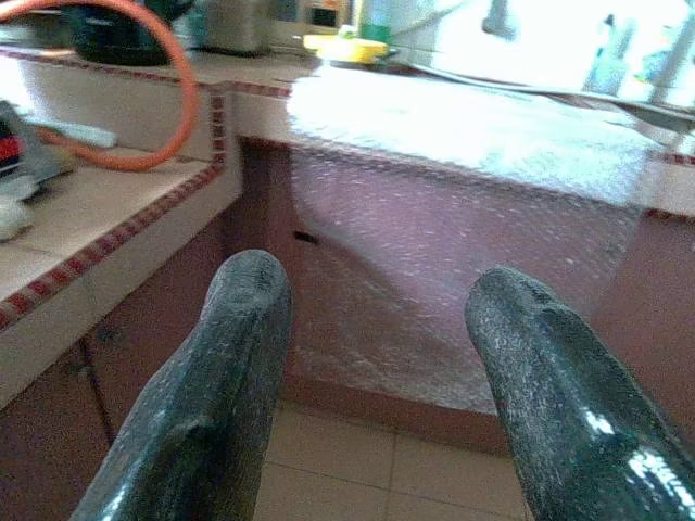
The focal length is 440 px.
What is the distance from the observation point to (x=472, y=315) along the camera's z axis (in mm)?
103

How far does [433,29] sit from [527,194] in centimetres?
64.9

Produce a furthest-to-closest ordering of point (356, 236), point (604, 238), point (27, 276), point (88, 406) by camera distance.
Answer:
1. point (356, 236)
2. point (604, 238)
3. point (88, 406)
4. point (27, 276)

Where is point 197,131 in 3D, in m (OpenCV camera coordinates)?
(-0.220, -0.182, 0.620)

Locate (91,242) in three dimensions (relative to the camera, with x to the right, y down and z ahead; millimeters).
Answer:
(-242, -16, 405)

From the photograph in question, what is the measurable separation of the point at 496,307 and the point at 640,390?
0.107ft

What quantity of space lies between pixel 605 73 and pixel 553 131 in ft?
1.701

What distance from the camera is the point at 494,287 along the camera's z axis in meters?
0.096

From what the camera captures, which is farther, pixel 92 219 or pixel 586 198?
pixel 586 198

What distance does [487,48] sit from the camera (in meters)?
1.041

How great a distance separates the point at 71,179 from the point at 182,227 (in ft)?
0.439

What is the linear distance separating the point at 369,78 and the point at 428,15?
461mm

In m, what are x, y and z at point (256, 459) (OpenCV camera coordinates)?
(-0.015, 0.032, 0.070)

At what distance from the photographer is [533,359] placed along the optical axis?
2.83 inches

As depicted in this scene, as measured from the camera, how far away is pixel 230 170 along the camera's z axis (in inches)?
25.96

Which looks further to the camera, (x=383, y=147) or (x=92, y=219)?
(x=383, y=147)

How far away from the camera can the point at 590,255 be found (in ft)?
1.983

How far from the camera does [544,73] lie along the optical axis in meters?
1.046

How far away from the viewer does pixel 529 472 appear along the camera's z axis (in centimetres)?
7.2

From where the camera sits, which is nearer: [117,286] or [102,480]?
[102,480]

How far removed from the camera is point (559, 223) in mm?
594

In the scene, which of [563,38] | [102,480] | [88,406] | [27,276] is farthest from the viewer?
[563,38]

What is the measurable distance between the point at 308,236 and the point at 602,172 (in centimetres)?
43.4
